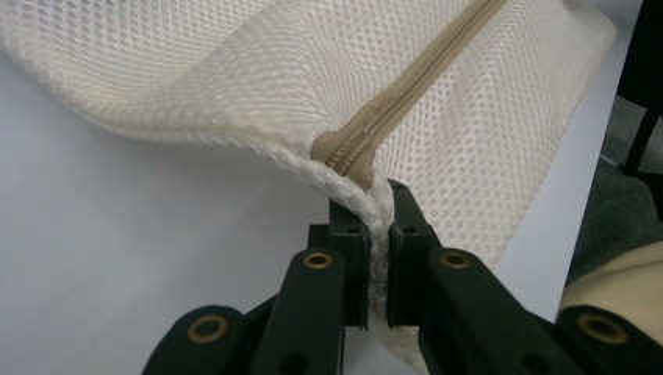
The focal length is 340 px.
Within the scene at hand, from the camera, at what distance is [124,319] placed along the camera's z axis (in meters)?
0.155

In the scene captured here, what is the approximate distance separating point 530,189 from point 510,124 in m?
0.040

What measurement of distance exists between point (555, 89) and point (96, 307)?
293mm

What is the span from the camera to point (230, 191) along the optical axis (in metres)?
0.181

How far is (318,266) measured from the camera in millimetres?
70

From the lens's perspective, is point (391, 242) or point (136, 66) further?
point (136, 66)

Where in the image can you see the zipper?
[407, 86]

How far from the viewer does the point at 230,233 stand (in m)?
0.168

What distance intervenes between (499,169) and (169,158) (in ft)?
0.610

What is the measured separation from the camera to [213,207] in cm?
17.8

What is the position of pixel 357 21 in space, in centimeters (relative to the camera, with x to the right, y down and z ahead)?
(1.7, -10.1, 20.4)

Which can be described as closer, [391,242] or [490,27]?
[391,242]

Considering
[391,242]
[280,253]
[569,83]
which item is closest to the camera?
[391,242]

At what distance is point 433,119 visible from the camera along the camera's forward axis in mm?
184

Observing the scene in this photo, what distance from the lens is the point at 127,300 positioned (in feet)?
0.524

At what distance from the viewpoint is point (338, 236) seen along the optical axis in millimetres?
80

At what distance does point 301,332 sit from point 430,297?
3.2cm

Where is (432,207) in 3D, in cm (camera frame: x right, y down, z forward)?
(4.8, 1.0, 16.0)
